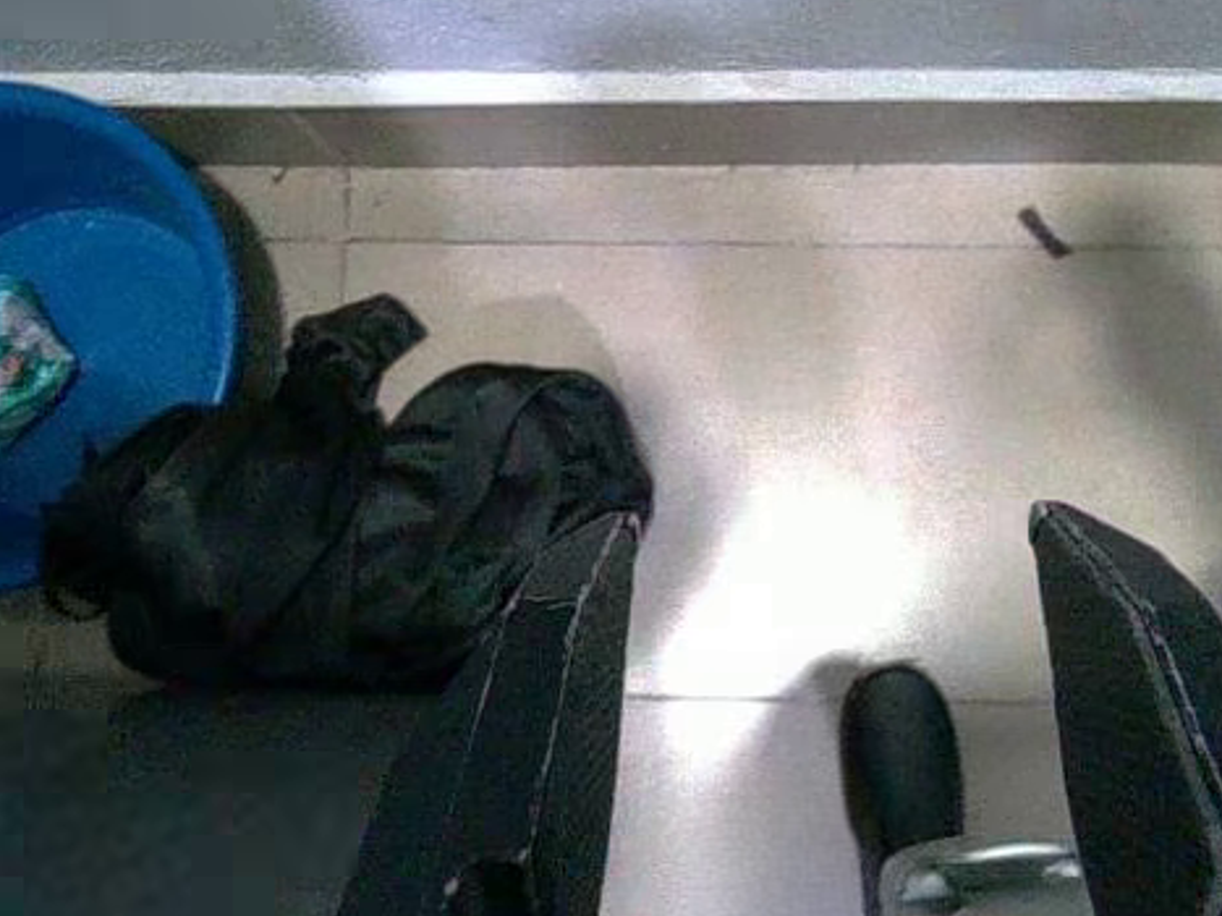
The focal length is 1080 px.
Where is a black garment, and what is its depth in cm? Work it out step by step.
Position in the image: (283, 540)
Edges: (125, 660), (565, 372)
Size in the image = √((565 − 125)² + (660 − 372)²) = 526 px
Actual size ≈ 28.8 cm
Depth = focal length × actual size ÷ size in the image = 1080 × 28.8 ÷ 526 = 59.1 cm
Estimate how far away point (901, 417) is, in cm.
67.8
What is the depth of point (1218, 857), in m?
0.068
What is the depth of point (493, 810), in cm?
7.1
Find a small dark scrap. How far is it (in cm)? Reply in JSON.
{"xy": [1034, 221], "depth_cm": 68.8}
